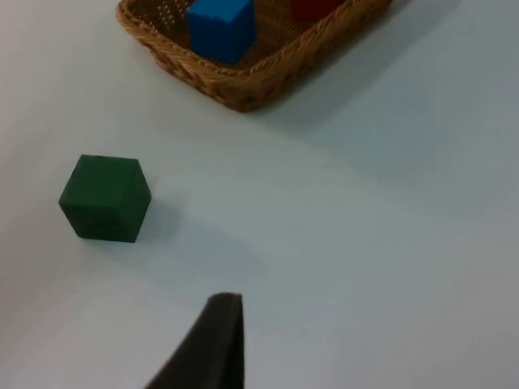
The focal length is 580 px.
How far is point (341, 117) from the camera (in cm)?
54.9
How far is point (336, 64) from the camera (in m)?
0.60
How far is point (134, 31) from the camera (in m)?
0.56
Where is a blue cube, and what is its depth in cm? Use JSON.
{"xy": [222, 16], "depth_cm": 56.1}
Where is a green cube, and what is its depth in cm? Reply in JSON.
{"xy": [105, 201], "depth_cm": 44.4}
